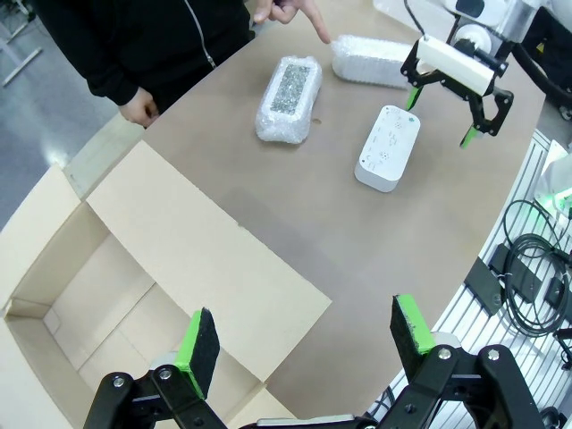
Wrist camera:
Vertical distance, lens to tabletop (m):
0.47
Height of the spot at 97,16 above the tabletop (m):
0.18
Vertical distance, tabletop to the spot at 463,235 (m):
0.00
